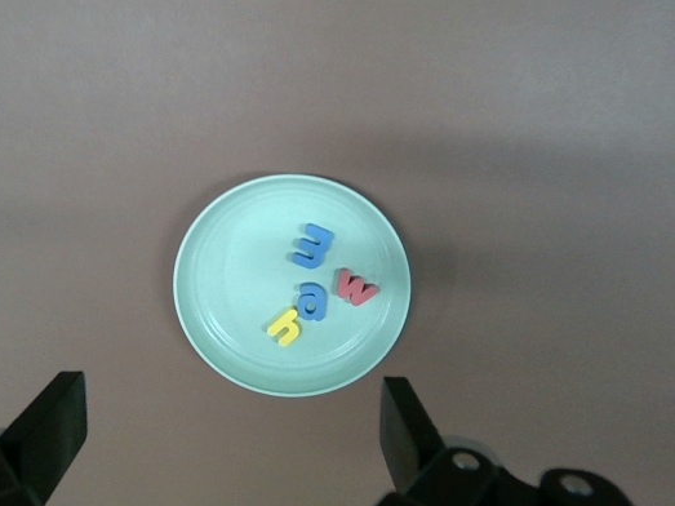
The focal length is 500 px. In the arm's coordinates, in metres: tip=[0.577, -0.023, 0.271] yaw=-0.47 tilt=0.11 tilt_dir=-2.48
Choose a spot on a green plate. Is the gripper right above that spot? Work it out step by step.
Green plate: at (238, 278)
Spot straight below the gripper: (269, 224)
Gap right in the image ≈ -0.029 m
Gap up in the image ≈ -0.049 m
Image right, in the arm's axes = (cos(yaw), sin(yaw)) = (cos(-0.47), sin(-0.47)) = (0.892, -0.453)
Image up, in the arm's axes = (-sin(yaw), cos(yaw)) = (0.453, 0.892)
Move = gap right · image right + gap up · image up = -0.029 · (0.892, -0.453) + (-0.049) · (0.453, 0.892) = (-0.048, -0.031) m
Target = tip + move = (0.577, -0.023) + (-0.048, -0.031) = (0.529, -0.054) m
Length of the move = √((-0.048)² + (-0.031)²) = 0.057 m
Lined up (within 0.02 m)? 0.057 ≥ 0.02, so no
